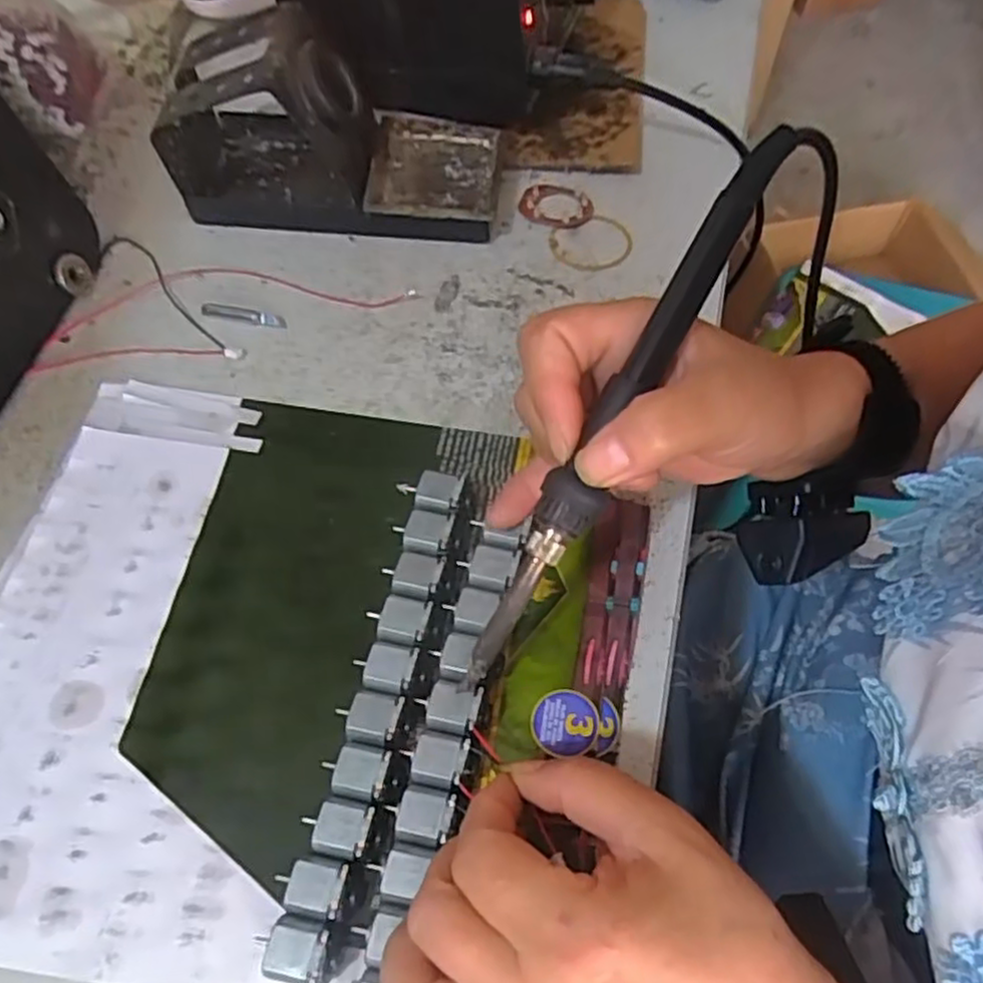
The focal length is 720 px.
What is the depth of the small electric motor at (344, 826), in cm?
24.9
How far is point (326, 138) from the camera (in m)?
0.332
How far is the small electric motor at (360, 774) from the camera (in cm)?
25.8
